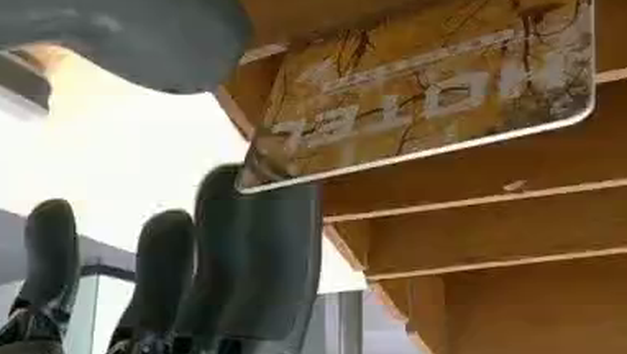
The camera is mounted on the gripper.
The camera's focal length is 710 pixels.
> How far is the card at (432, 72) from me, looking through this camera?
0.115 m
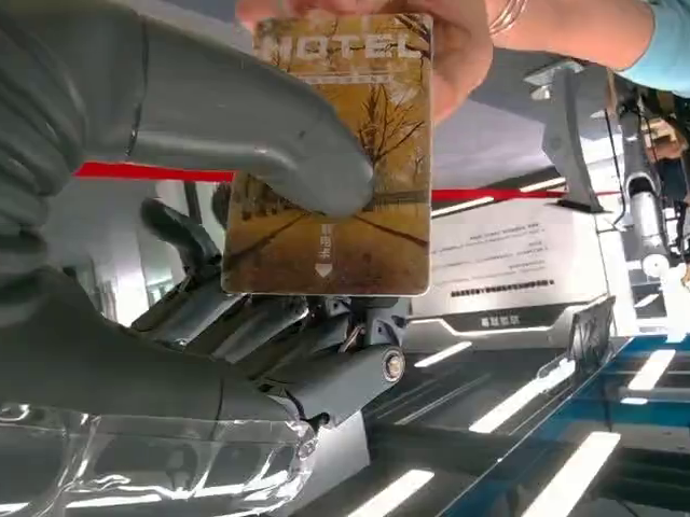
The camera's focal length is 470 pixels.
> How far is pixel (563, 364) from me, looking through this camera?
2.820 m
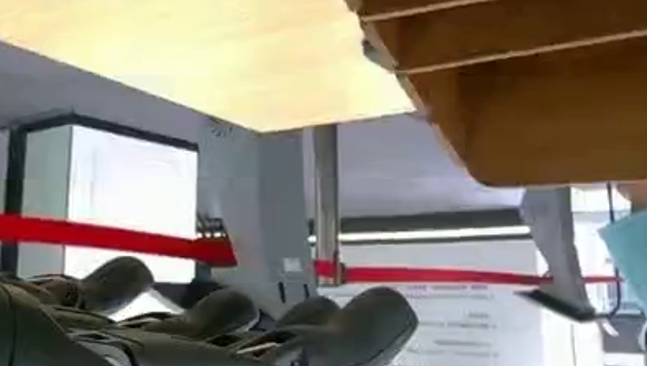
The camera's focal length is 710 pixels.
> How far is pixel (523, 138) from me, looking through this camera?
0.248 m
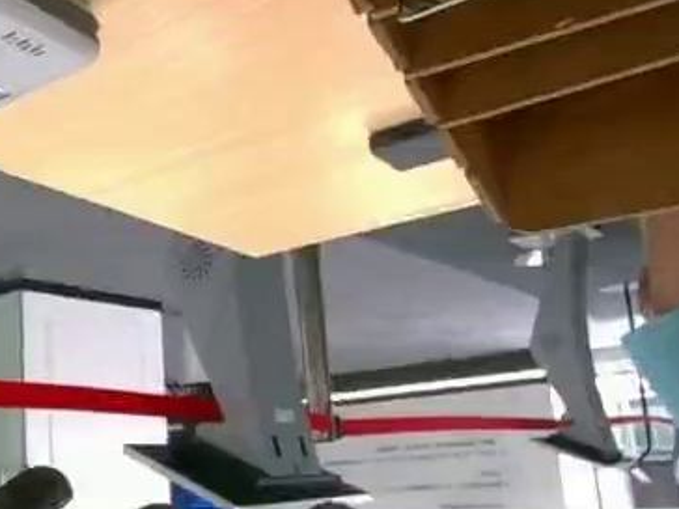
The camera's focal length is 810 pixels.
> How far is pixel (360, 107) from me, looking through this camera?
0.510 m
